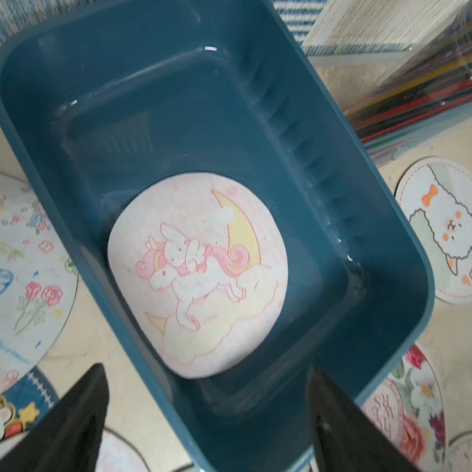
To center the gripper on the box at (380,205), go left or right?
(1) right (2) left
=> (1)
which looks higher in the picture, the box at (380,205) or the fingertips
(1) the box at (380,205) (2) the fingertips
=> (1)
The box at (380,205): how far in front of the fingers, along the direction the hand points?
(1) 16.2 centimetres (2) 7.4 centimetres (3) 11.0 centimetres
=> (1)
